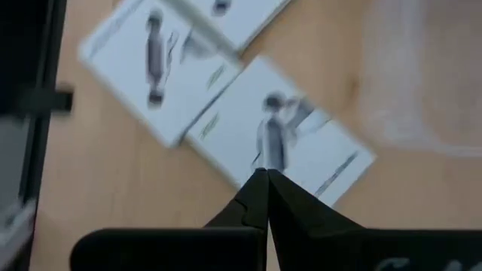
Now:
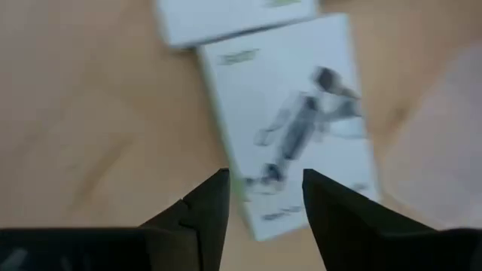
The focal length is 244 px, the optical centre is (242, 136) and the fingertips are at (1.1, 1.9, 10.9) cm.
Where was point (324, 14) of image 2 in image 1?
[247, 65]
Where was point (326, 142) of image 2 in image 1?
[302, 142]
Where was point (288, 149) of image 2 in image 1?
[279, 163]
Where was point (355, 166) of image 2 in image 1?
[337, 144]
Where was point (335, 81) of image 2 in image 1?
[281, 98]
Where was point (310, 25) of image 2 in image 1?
[242, 78]
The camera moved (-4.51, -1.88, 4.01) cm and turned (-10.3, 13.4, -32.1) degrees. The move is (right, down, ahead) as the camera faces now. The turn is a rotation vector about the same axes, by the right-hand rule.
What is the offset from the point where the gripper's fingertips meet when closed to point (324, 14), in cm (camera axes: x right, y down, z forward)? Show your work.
Same point in image 1: (247, 65)
Lens distortion: small
Corrected for the turn = (247, 65) rotated by (10.3, -13.4, 32.1) degrees = (243, 15)
Parallax in x = 243 − 324 = -81 px
Pixels from centre = 243 − 242 = 1 px
Depth = (focal length × move right − pixels from centre × move ahead) / parallax = (244 × (-4.51) − 1 × 4.01) / (-81) = (-1100.44 − 4.01) / (-81) = -1104.45 / (-81) = 13.6 cm
Right of the camera = (x − centre x) × depth / focal length = (324 − 242) × 13.6 / 244 = 4.6 cm
Down from the camera = (y − centre y) × depth / focal length = (14 − 136) × 13.6 / 244 = -6.8 cm
From the fingertips = (right, down, depth) − fingertips = (4.6, -6.8, 13.6) − (1.1, 1.9, 10.9) = (3.5, -8.7, 2.7) cm
Between the fingers? no
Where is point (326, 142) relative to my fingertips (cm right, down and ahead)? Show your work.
Same point in image 1: (302, 142)
Lens distortion: small
Corrected for the turn = (302, 142) rotated by (10.3, -13.4, 32.1) degrees = (246, 115)
Parallax in x = 246 − 326 = -80 px
Pixels from centre = 246 − 242 = 4 px
Depth = (focal length × move right − pixels from centre × move ahead) / parallax = (244 × (-4.51) − 4 × 4.01) / (-80) = (-1100.44 − 16.04) / (-80) = -1116.48 / (-80) = 14.0 cm
Right of the camera = (x − centre x) × depth / focal length = (326 − 242) × 14.0 / 244 = 4.8 cm
Down from the camera = (y − centre y) × depth / focal length = (142 − 136) × 14.0 / 244 = 0.3 cm
From the fingertips = (right, down, depth) − fingertips = (4.8, 0.3, 14.0) − (1.1, 1.9, 10.9) = (3.7, -1.6, 3.1) cm
Between the fingers? no
